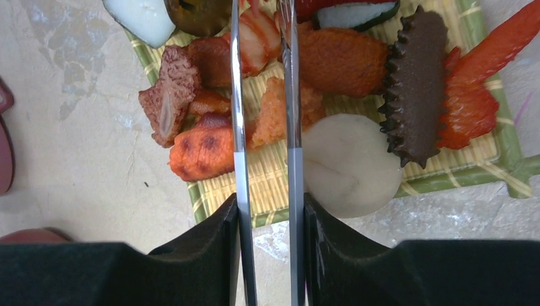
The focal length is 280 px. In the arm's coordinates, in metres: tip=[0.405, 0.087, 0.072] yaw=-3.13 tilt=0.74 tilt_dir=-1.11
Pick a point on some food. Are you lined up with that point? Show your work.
Food: at (351, 171)
Going straight down, the gripper lands at: (301, 180)
Offset right in the picture ≈ 0.039 m
Offset up in the picture ≈ 0.020 m
Picture right, in the arm's axes = (cos(yaw), sin(yaw)) = (cos(-3.13), sin(-3.13)) = (-1.000, -0.012)
Picture up, in the arm's axes = (-sin(yaw), cos(yaw)) = (0.012, -1.000)
Move = offset right × picture right + offset up × picture up = 0.039 × (-1.000, -0.012) + 0.020 × (0.012, -1.000) = (-0.039, -0.020) m
New position = tip + move = (0.405, 0.087) + (-0.039, -0.020) = (0.366, 0.067) m
Length of the move = √((-0.039)² + (-0.020)²) = 0.044 m
Lined up (within 0.02 m)? 0.044 ≥ 0.02, so no
